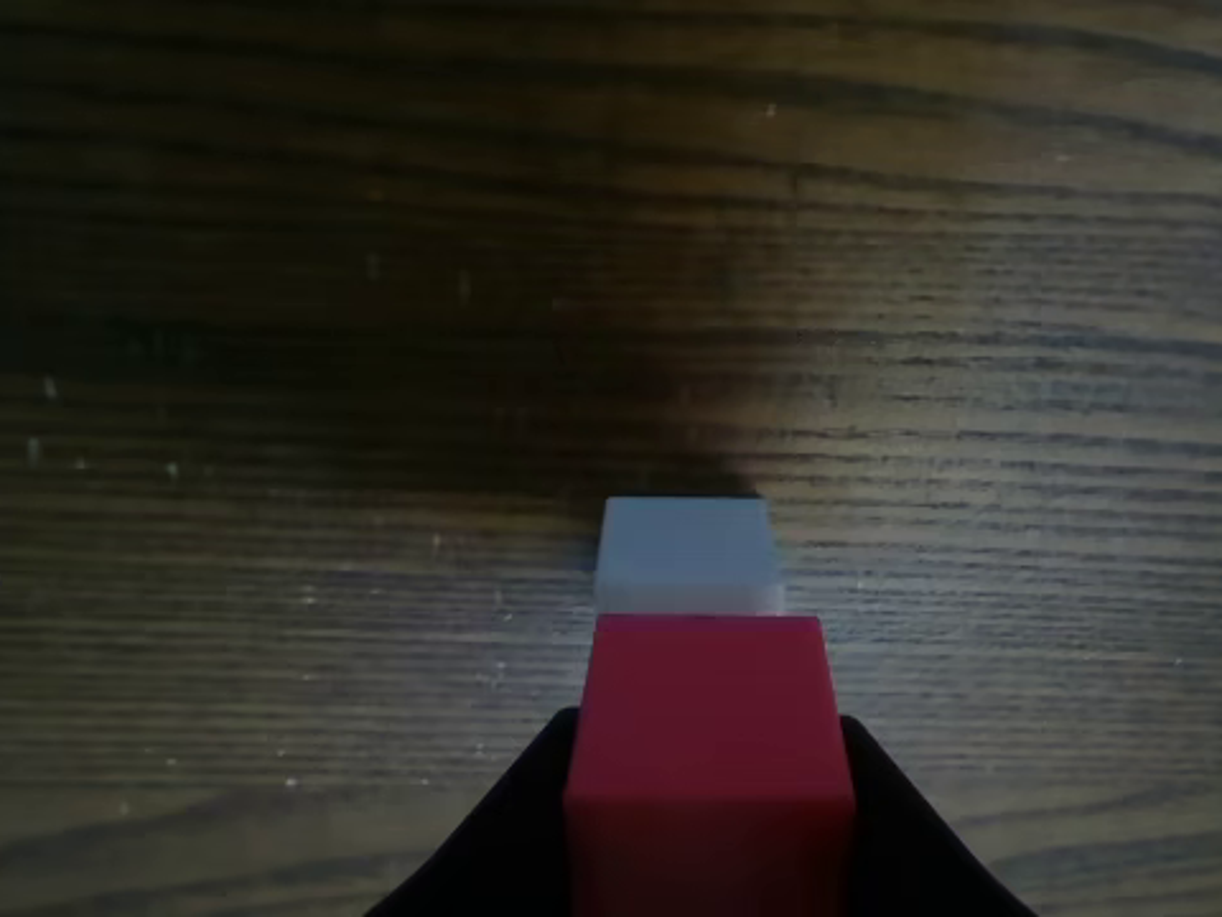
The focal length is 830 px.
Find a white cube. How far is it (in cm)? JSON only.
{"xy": [693, 551], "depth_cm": 11.3}
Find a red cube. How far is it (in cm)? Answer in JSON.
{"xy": [709, 686], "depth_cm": 8.2}
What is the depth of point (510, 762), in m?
0.08
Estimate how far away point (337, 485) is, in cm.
13.2
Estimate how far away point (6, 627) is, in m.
0.14
